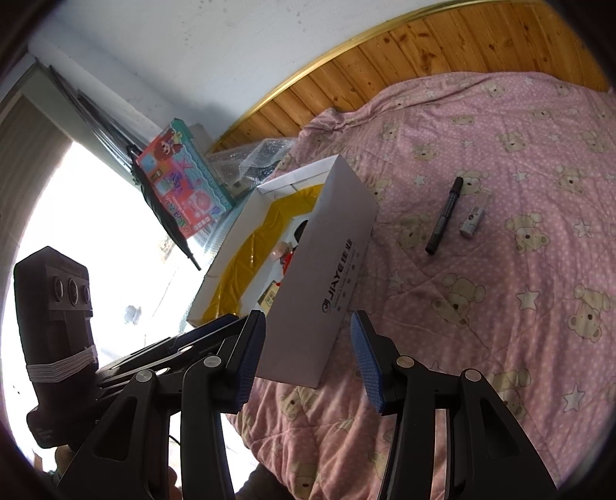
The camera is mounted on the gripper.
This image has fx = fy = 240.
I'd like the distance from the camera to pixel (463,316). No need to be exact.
21cm
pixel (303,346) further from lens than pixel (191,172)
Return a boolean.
false
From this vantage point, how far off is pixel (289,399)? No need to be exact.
29cm
